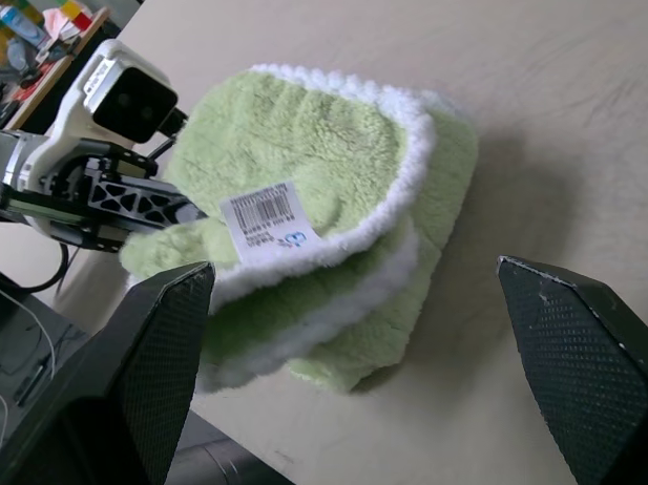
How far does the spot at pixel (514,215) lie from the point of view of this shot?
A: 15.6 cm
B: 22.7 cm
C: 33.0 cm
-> A: 15.6 cm
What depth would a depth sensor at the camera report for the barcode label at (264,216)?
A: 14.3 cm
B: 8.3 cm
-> A: 14.3 cm
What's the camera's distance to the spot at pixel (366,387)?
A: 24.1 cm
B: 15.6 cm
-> B: 15.6 cm
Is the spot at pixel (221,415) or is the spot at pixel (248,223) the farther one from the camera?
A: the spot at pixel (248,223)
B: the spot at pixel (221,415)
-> B: the spot at pixel (221,415)
